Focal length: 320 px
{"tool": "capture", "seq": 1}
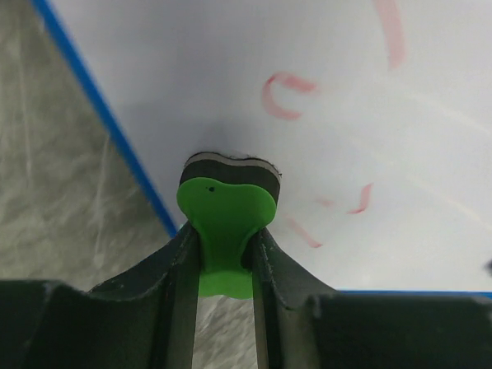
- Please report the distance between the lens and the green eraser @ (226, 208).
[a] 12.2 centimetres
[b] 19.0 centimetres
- a
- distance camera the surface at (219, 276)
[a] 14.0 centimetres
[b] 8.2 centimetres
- a
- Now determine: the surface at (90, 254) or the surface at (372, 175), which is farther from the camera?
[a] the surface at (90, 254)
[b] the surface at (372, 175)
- a
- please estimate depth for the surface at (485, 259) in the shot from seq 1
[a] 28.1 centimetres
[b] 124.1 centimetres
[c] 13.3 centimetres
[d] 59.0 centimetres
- c
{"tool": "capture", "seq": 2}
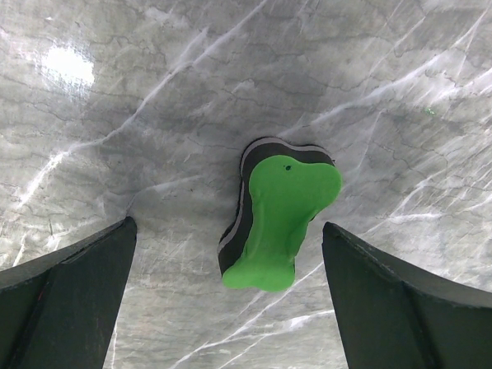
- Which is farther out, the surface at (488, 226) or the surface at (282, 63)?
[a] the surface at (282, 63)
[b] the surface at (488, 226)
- b
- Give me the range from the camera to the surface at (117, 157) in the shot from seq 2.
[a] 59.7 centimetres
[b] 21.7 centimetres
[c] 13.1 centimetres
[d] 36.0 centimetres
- c
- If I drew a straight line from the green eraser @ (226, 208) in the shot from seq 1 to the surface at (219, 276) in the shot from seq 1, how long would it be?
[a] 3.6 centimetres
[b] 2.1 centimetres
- a
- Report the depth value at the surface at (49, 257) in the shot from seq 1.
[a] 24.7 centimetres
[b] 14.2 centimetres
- b
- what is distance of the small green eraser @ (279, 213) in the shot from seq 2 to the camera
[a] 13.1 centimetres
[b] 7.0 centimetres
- a
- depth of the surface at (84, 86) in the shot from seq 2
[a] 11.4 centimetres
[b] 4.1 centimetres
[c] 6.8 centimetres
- a
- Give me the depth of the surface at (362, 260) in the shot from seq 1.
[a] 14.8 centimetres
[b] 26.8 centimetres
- a
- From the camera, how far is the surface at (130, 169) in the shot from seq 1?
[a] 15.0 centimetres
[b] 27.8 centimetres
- a
